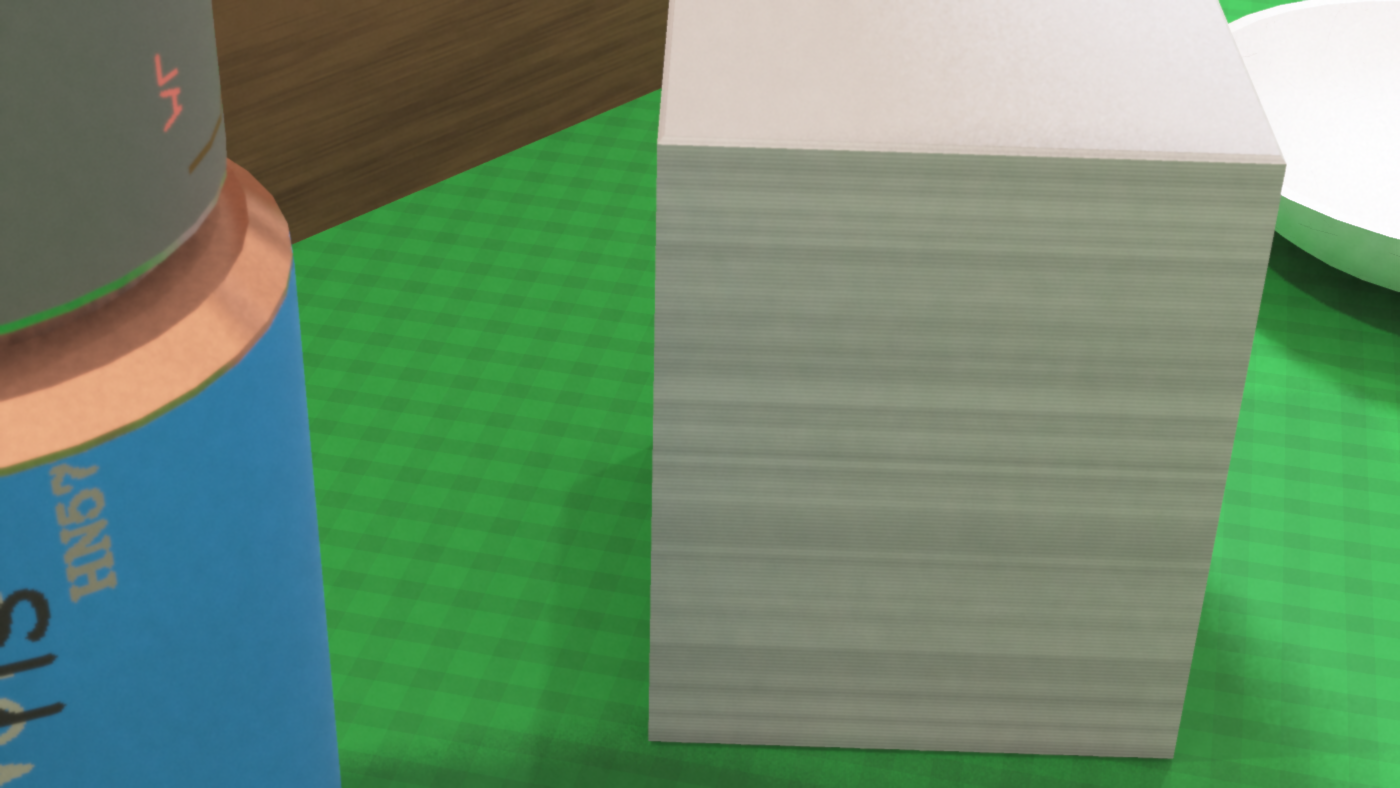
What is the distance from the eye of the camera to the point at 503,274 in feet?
1.415

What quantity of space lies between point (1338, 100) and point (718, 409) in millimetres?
244

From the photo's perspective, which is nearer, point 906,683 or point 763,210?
point 763,210

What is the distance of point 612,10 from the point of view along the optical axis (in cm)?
47.9

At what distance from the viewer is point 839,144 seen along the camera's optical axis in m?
0.267

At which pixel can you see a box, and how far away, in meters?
[947, 367], 0.284 meters

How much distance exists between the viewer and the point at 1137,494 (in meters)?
0.295

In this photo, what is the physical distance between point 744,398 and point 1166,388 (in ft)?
0.178

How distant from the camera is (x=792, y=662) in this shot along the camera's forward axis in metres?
0.312

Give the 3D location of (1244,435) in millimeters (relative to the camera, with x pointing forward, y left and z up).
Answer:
(391, -96, -7)

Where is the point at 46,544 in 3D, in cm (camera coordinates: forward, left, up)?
(20.1, 5.9, -1.4)

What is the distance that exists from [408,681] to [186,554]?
122 mm

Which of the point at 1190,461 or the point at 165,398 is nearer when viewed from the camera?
the point at 165,398

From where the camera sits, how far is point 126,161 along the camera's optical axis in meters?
0.200

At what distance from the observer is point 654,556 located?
302 millimetres

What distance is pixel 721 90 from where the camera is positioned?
0.278 metres

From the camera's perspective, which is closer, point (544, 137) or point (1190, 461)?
point (1190, 461)

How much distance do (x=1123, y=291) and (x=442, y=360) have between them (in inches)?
6.39
